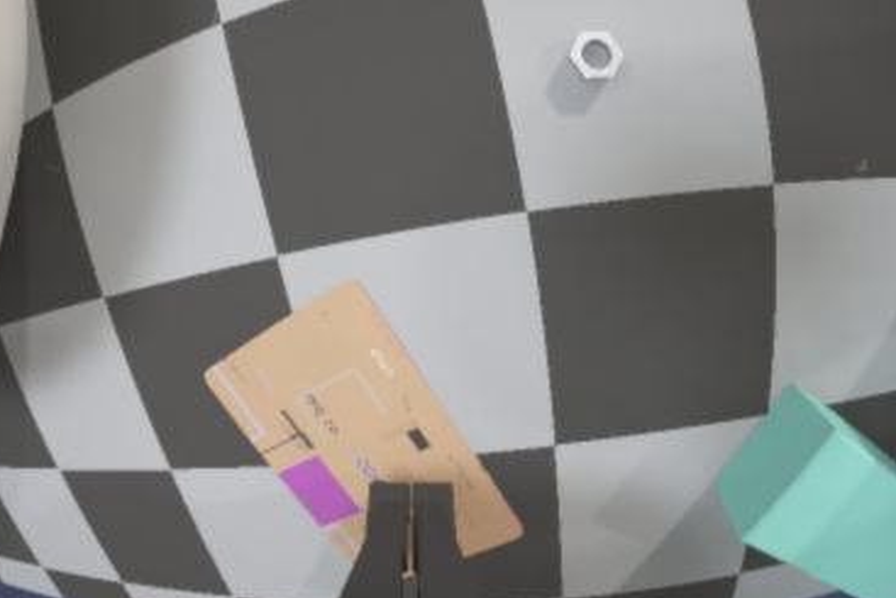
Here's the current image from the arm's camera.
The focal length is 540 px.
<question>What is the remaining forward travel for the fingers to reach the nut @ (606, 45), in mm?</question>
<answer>14 mm</answer>
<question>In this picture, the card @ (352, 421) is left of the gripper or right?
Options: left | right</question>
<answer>left</answer>
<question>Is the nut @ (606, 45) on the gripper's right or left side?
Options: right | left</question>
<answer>right</answer>
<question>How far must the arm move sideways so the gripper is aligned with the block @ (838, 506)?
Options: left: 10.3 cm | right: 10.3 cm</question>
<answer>right: 10.3 cm</answer>
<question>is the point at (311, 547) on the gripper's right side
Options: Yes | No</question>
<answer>No</answer>
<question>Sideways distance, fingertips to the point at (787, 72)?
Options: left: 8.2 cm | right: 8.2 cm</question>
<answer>right: 8.2 cm</answer>
